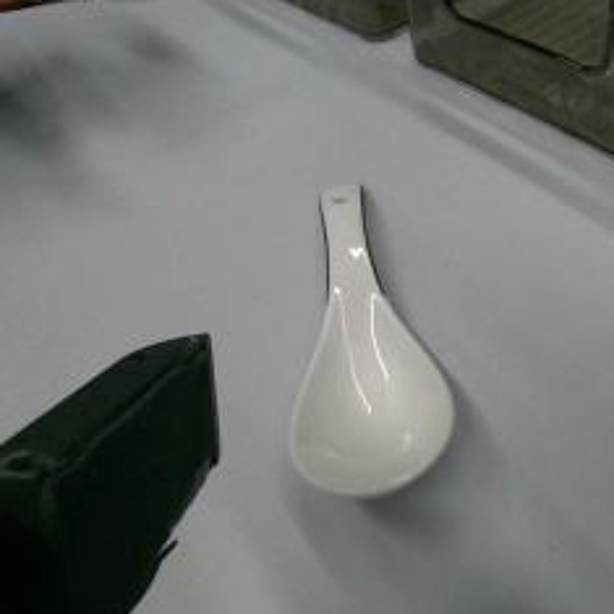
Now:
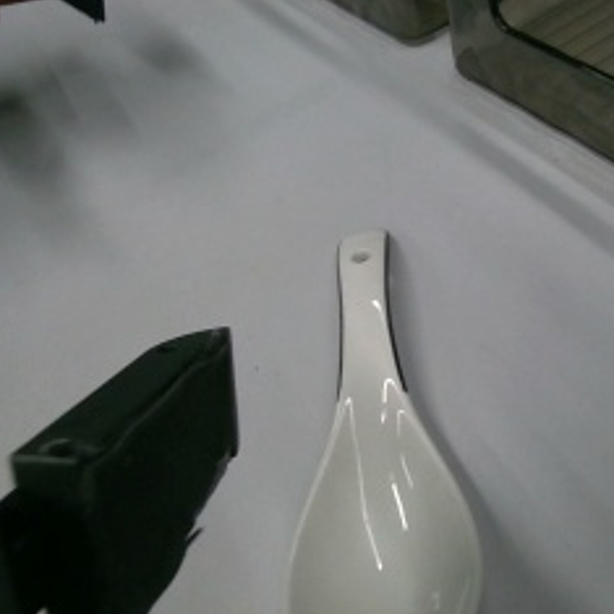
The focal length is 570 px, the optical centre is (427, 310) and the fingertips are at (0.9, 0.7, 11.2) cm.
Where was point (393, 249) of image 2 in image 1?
[367, 198]
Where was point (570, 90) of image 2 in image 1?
[512, 64]
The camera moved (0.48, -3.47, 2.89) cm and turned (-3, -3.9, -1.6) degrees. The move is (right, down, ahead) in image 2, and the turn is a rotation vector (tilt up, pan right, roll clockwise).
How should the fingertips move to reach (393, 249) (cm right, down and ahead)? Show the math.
Match in image 1: (367, 198)
Lens distortion: small
Corrected for the turn = (367, 198) rotated by (3, 3.9, 1.6) degrees = (409, 166)
Parallax in y = 166 − 249 = -83 px
Pixels from centre = 166 − 310 = -144 px
Depth = (focal length × move down − pixels from centre × move ahead) / parallax = (570 × (-3.47) − (-144) × 2.89) / (-83) = (-1977.9 − (-416.16)) / (-83) = -1561.74 / (-83) = 18.8 cm
Right of the camera = (x − centre x) × depth / focal length = (393 − 427) × 18.8 / 570 = -1.1 cm
Down from the camera = (y − centre y) × depth / focal length = (249 − 310) × 18.8 / 570 = -2.0 cm
Offset = (right, down, depth) − fingertips = (-1.1, -2.0, 18.8) − (0.9, 0.7, 11.2) = (-2.0, -2.7, 7.6) cm
Would closing now pinch that exact spot? no
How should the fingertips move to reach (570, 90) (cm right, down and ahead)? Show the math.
Match in image 1: (512, 64)
Lens distortion: small
Corrected for the turn = (512, 64) rotated by (3, 3.9, 1.6) degrees = (562, 27)
Parallax in y = 27 − 90 = -63 px
Pixels from centre = 27 − 310 = -283 px
Depth = (focal length × move down − pixels from centre × move ahead) / parallax = (570 × (-3.47) − (-283) × 2.89) / (-63) = (-1977.9 − (-817.87)) / (-63) = -1160.03 / (-63) = 18.4 cm
Right of the camera = (x − centre x) × depth / focal length = (570 − 427) × 18.4 / 570 = 4.6 cm
Down from the camera = (y − centre y) × depth / focal length = (90 − 310) × 18.4 / 570 = -7.1 cm
Offset = (right, down, depth) − fingertips = (4.6, -7.1, 18.4) − (0.9, 0.7, 11.2) = (3.7, -7.8, 7.2) cm
Would closing now pinch that exact spot? no
